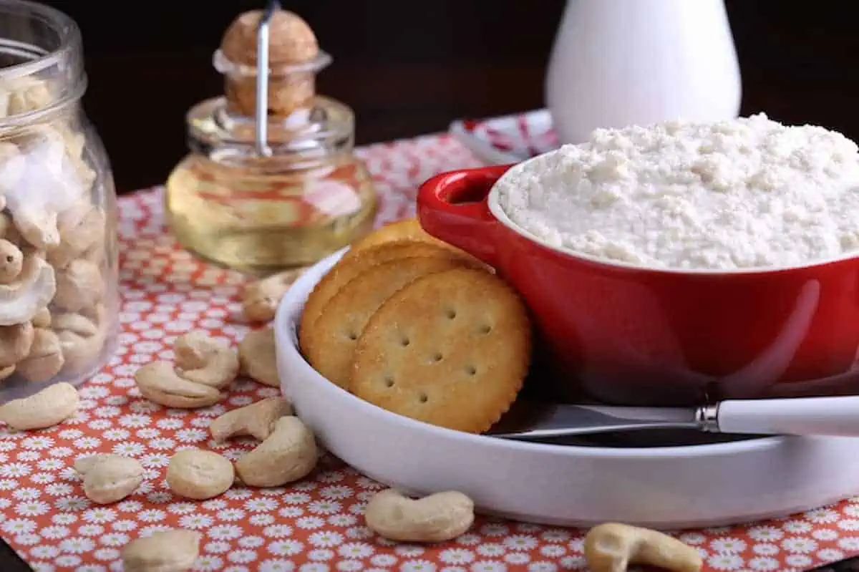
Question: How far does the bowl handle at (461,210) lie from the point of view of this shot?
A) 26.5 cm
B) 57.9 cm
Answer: B)

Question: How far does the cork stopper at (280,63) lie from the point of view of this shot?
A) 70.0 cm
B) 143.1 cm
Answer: A)

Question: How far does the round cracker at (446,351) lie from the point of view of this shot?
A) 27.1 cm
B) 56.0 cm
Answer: B)

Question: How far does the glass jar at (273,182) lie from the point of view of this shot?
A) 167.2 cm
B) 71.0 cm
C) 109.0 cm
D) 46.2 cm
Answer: B)

